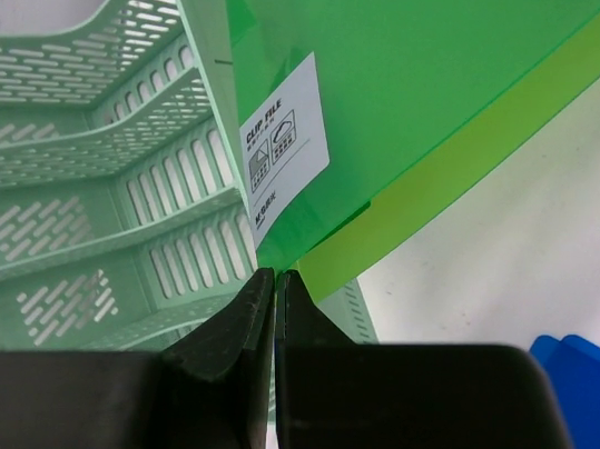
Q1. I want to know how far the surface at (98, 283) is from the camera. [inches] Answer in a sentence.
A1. In camera coordinates, the surface at (98, 283) has a depth of 17.2 inches.

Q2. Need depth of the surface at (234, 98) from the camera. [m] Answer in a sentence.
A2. The camera is separated from the surface at (234, 98) by 0.277 metres.

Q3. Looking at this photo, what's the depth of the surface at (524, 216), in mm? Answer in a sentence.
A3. Along the camera's viewing axis, the surface at (524, 216) is 260 millimetres out.

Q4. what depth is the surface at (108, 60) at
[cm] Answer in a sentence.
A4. In camera coordinates, the surface at (108, 60) has a depth of 38.2 centimetres.

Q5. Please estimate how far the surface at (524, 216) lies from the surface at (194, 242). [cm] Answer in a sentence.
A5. Between the surface at (524, 216) and the surface at (194, 242), the distance is 29.4 centimetres.

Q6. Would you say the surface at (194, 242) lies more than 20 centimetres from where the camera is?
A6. Yes

